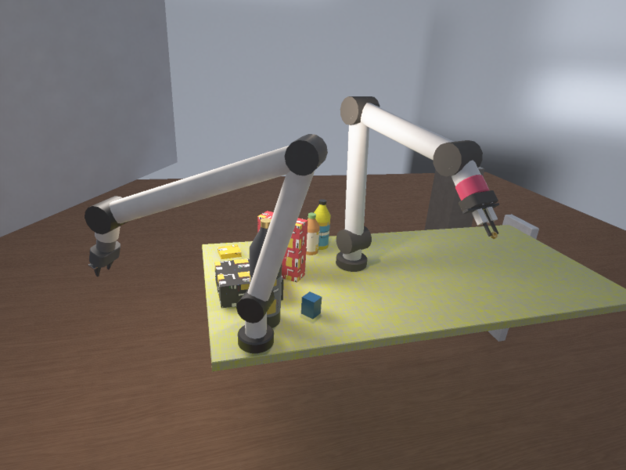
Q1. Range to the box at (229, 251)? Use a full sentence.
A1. The camera sees the box at (229, 251) at a depth of 1.51 meters.

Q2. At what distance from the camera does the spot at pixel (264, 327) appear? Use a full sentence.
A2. The spot at pixel (264, 327) sits 1.05 meters from the camera.

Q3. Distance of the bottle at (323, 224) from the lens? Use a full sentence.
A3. From the lens, the bottle at (323, 224) is about 1.58 meters away.

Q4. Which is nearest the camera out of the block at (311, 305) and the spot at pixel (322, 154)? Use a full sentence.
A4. Of the two, the block at (311, 305) and the spot at pixel (322, 154), the one nearest the camera is the spot at pixel (322, 154).

